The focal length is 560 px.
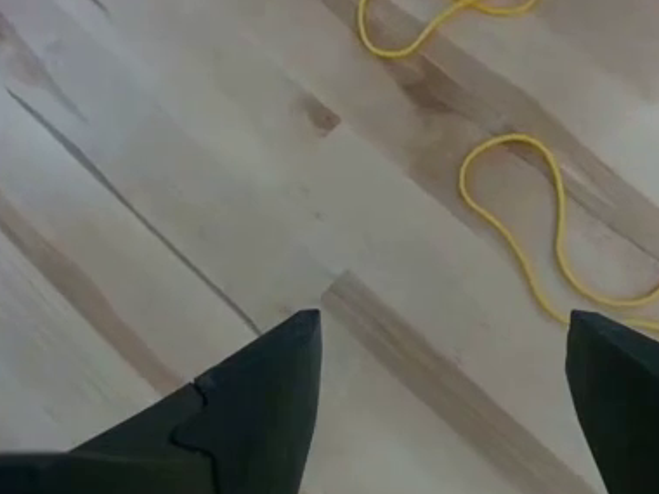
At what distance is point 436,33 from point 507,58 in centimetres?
3.2

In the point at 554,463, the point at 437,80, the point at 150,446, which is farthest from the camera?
the point at 437,80

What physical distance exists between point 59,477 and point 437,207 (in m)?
0.20

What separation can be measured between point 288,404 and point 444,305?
0.472 ft

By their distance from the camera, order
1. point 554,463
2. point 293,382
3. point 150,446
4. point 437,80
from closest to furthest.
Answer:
point 150,446, point 293,382, point 554,463, point 437,80

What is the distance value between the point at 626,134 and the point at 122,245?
212 millimetres

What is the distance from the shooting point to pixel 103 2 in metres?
0.27

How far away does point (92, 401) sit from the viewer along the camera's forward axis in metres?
0.24

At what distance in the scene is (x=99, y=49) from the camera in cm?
26.3

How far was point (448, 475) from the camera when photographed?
0.21m

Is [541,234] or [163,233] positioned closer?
[541,234]

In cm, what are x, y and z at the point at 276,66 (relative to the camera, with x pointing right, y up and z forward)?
(-2.2, 7.8, 24.7)

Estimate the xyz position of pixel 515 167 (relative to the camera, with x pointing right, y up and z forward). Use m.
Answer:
(0.075, 0.032, 0.221)

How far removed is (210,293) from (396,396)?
8.5 cm

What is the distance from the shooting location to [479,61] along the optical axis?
231mm

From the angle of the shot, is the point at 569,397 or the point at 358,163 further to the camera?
the point at 358,163

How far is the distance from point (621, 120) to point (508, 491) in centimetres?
15.2

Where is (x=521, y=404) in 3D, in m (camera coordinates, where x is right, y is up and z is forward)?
(0.073, -0.060, 0.206)

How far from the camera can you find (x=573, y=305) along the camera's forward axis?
208 mm

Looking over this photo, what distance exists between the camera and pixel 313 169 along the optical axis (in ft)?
0.78

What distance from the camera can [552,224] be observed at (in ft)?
0.70

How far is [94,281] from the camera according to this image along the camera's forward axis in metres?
0.25
